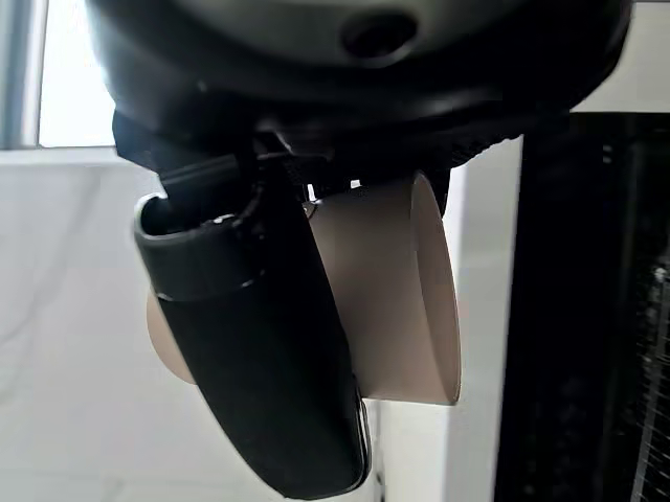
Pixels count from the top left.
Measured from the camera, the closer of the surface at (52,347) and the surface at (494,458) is the surface at (494,458).
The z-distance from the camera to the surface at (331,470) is 8.3 cm.
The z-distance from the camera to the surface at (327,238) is 9.1 cm.
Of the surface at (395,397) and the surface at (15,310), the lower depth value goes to the surface at (395,397).
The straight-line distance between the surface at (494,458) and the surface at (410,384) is 22.9 cm.
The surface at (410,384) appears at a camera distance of 8.8 cm.
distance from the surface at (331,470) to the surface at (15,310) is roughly 112.2 cm
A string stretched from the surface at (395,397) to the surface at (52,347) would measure 106.4 cm.
